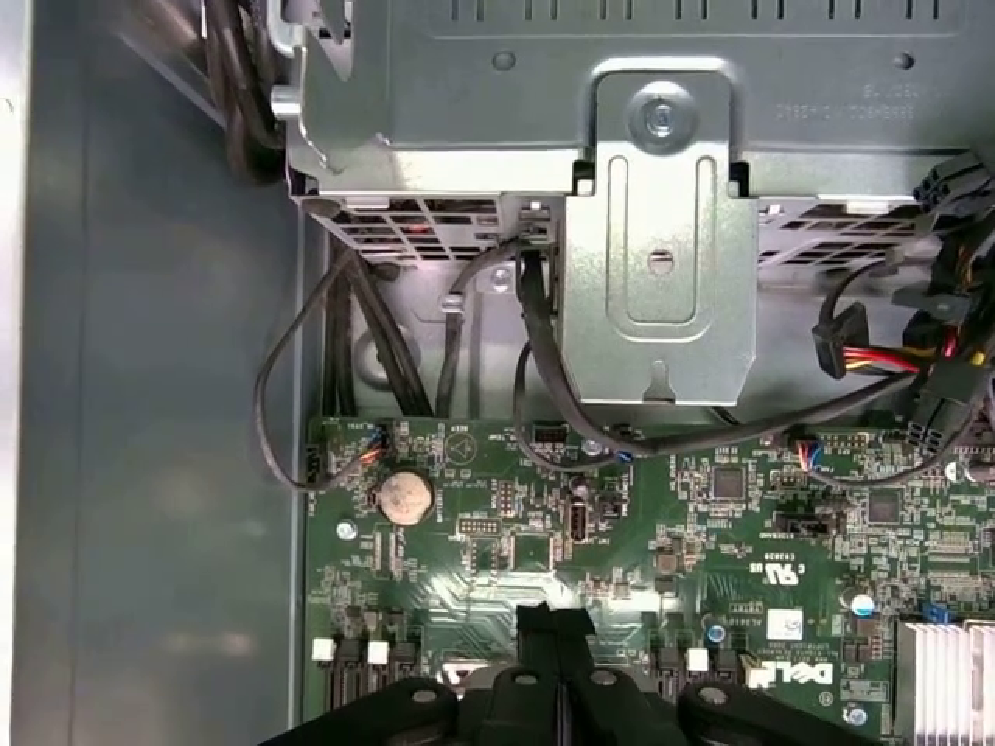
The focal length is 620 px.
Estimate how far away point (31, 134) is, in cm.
10.0
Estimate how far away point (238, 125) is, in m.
0.160
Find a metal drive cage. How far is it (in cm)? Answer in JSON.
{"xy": [661, 233], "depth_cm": 15.4}
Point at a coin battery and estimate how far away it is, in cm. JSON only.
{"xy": [406, 495], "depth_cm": 23.2}
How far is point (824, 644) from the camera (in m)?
0.230
